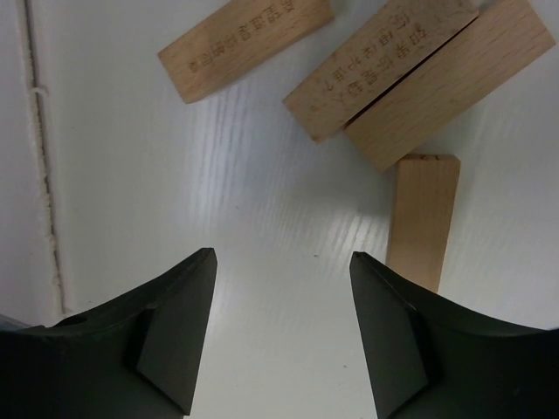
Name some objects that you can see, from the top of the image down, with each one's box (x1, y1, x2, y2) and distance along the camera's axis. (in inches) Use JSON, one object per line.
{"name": "wooden block", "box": [158, 0, 334, 103], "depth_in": 5.4}
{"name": "wooden block", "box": [345, 0, 555, 170], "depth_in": 4.6}
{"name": "wooden block", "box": [284, 0, 478, 142], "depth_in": 4.9}
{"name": "wooden block", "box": [387, 155, 460, 292], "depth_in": 5.6}

